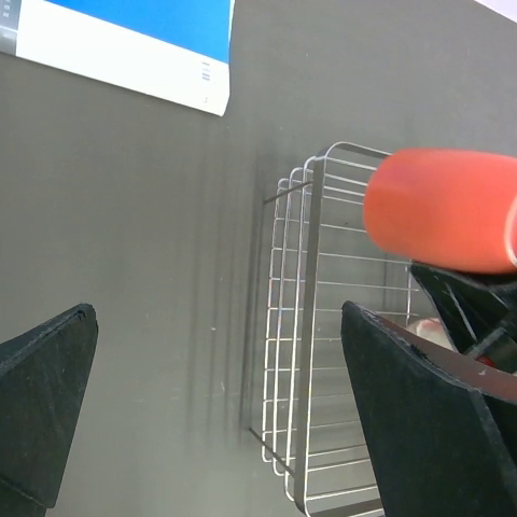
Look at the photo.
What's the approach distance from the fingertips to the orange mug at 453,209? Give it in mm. 103 mm or so.
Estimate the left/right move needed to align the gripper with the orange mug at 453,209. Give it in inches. For the orange mug at 453,209: 5.5 in right.
